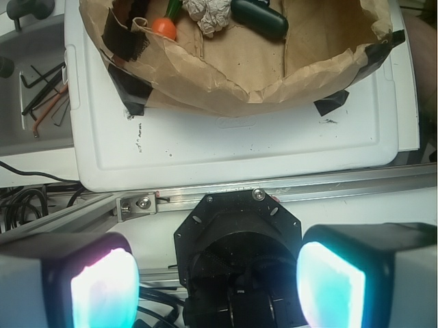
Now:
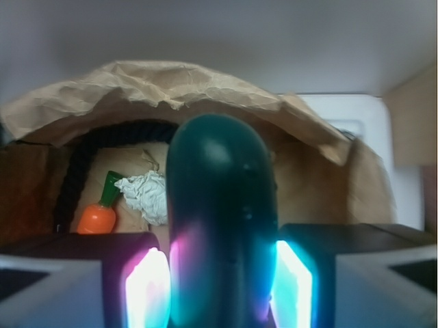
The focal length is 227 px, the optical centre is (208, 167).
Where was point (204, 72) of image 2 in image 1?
out of view
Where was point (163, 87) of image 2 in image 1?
out of view
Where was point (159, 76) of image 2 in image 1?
out of view
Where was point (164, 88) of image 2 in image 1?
out of view
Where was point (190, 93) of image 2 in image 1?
out of view
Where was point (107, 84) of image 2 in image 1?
out of view
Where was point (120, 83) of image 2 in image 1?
out of view
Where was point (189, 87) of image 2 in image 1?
out of view
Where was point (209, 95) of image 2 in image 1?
out of view
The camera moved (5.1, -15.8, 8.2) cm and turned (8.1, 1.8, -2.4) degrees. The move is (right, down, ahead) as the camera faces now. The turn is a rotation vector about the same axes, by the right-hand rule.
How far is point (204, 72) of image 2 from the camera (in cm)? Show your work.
In image 1: out of view, so can't triangulate
Depth ≈ 11.8 cm
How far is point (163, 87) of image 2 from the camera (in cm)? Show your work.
In image 1: out of view, so can't triangulate
Depth ≈ 12.5 cm
